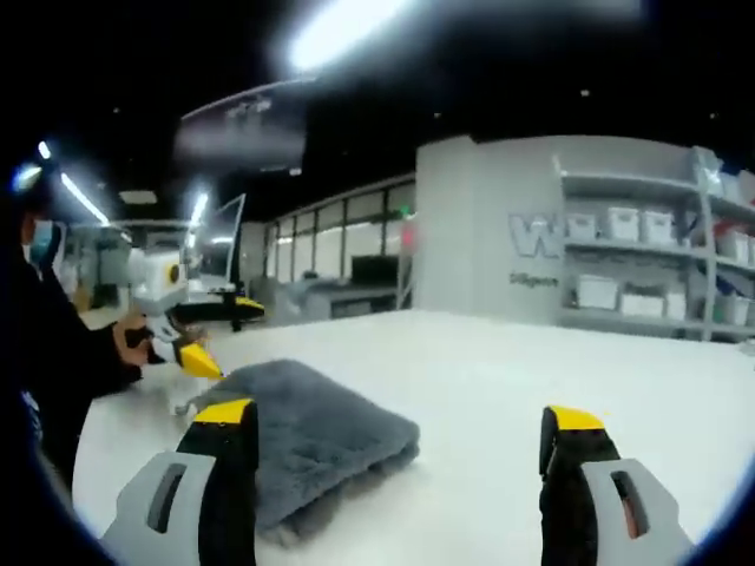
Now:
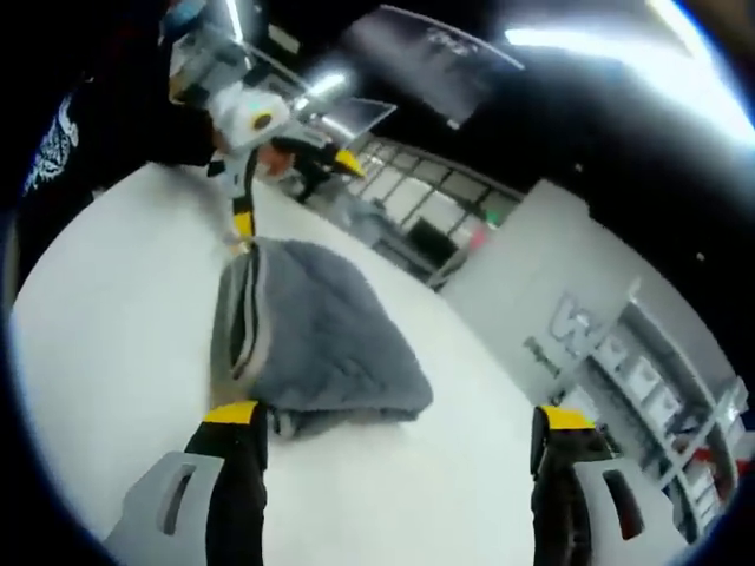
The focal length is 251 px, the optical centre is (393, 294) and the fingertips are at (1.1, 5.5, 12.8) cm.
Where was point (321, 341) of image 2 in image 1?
[280, 449]
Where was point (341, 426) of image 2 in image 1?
[343, 506]
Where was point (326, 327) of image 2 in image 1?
[278, 435]
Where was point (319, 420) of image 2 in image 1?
[315, 511]
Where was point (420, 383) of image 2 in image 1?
[396, 424]
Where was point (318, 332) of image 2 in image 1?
[274, 444]
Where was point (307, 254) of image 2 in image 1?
[241, 380]
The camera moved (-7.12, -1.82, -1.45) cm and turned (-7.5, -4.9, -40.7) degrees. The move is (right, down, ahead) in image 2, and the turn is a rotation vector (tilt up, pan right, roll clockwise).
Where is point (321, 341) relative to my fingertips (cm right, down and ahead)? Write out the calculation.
In image 1: (280, 449)
Lens distortion: too large to triangulate
Depth ≈ 15.7 cm
Right of the camera ≈ -4.7 cm
Down from the camera ≈ 3.1 cm
Offset = (right, down, depth) - fingertips = (-4.7, 3.1, 15.7) - (1.1, 5.5, 12.8) = (-5.8, -2.4, 2.9) cm
Between the fingers? no
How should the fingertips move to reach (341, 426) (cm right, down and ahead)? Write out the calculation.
In image 1: (343, 506)
Lens distortion: too large to triangulate
Depth ≈ 17.1 cm
Right of the camera ≈ -4.0 cm
Down from the camera ≈ 10.1 cm
Offset = (right, down, depth) - fingertips = (-4.0, 10.1, 17.1) - (1.1, 5.5, 12.8) = (-5.1, 4.6, 4.3) cm
Between the fingers? no
